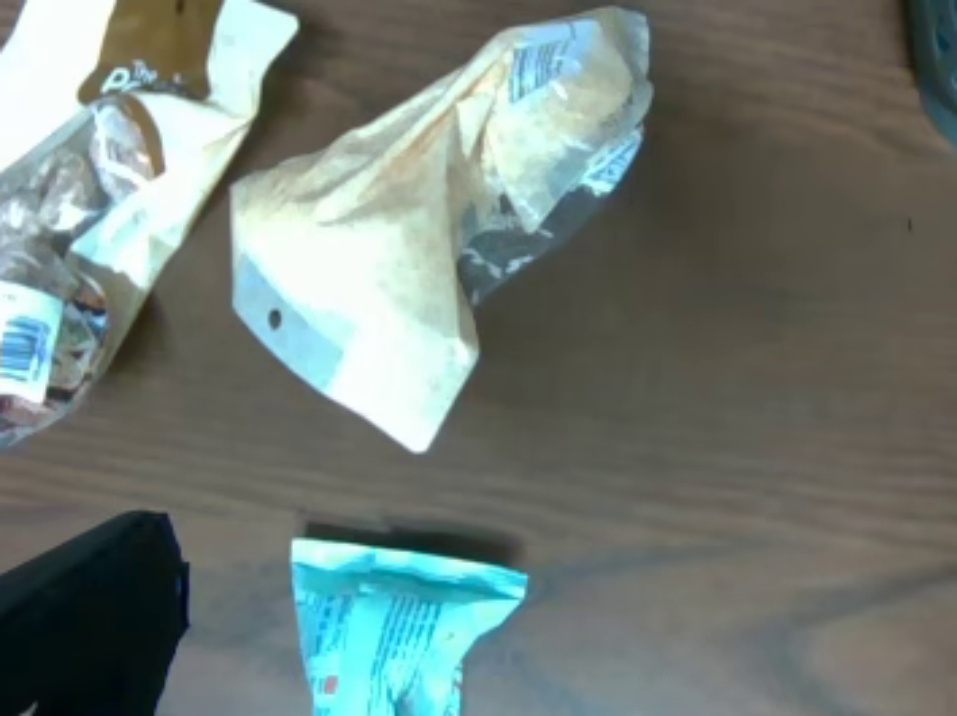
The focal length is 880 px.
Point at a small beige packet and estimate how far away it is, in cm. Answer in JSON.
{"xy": [385, 228], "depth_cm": 31.5}
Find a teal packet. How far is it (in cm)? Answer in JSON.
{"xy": [396, 606], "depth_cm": 29.2}
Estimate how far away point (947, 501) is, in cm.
36.2
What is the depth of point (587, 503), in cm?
34.9
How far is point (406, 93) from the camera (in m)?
0.399
